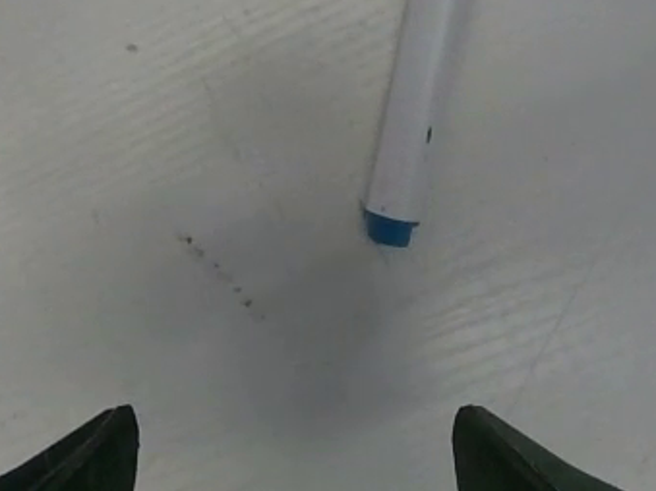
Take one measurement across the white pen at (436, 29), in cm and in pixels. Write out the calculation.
Actual span ≈ 1.4 cm
Endpoints: (401, 22), (460, 35)
Span in the image = √((460 - 401)² + (35 - 22)²) = 60 px
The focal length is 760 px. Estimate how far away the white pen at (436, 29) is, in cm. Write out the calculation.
Distance = focal length · actual span / span in the image = 760 · 1.4 / 60 = 17.7 cm
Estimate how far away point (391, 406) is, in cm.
19.3
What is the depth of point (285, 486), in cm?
19.7
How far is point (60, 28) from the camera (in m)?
0.171
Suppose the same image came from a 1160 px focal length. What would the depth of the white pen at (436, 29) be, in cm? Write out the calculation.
Distance = focal length · actual span / span in the image = 1160 · 1.4 / 60 = 27.1 cm
